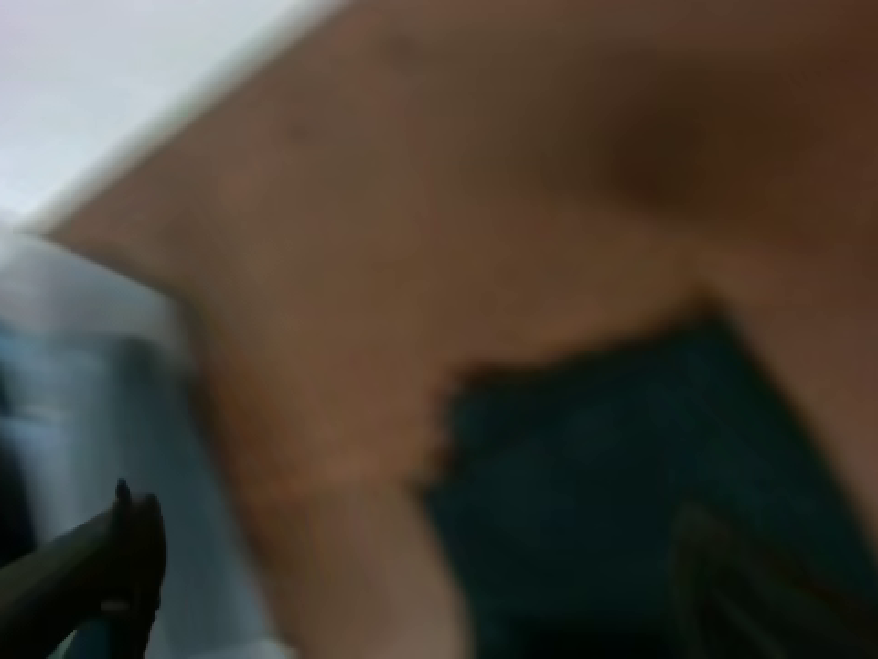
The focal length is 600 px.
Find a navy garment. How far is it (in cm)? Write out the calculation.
Position in the image: (648, 429)
Edges: (448, 556), (820, 460)
Size in pixels = √((820 - 448)² + (556 - 460)²) = 384 px
Actual size ≈ 18.7 cm
Depth = focal length × actual size / size in pixels = 600 × 18.7 / 384 = 29.2 cm
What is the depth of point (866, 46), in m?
0.29
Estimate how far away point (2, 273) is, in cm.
39.0
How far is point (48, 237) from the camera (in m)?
0.56
